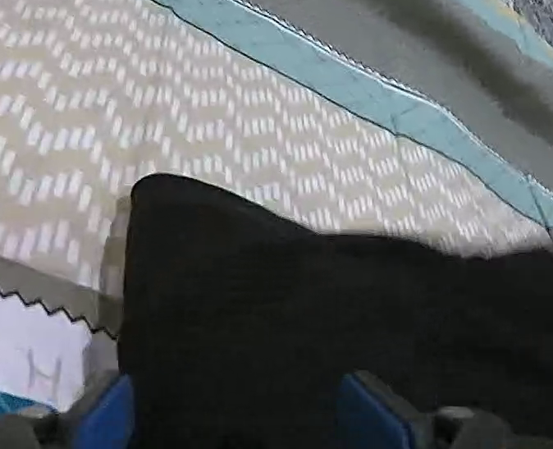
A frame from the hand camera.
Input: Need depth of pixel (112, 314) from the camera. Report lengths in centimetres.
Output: ~24.1 centimetres.
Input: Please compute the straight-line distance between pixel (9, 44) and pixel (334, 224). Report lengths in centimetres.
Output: ~22.0 centimetres.
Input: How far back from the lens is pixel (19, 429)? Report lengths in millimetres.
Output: ~88 millimetres.
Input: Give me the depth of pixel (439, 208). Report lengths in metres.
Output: ~0.475 metres.
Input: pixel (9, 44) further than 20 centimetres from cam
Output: Yep.
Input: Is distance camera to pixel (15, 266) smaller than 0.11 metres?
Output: Nope.
